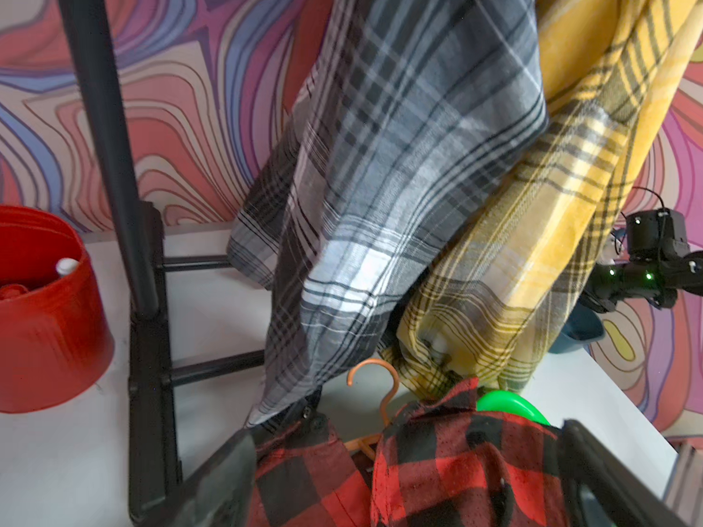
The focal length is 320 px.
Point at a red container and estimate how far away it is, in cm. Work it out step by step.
Pixel: (27, 350)
Edges: (25, 208), (25, 411)
Size in the image = 411 - 208 = 203 px
Real size ≈ 17.6 cm
Distance = focal length · real size / size in the image = 320 · 17.6 / 203 = 27.7 cm
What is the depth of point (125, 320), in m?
0.390
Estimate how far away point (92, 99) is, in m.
0.210
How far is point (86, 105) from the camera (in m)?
0.213
